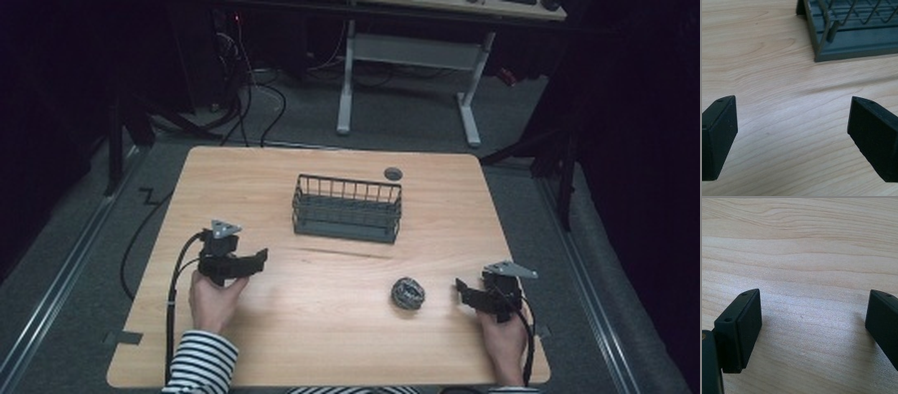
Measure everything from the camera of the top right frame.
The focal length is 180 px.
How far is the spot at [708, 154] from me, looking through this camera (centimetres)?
roughly 6.4 centimetres
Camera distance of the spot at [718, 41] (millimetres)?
roughly 209 millimetres
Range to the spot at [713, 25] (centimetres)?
roughly 22.1 centimetres
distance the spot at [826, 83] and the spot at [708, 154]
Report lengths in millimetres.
roughly 166 millimetres
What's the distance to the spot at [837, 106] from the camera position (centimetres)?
roughly 19.9 centimetres
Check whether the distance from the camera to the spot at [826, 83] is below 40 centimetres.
yes
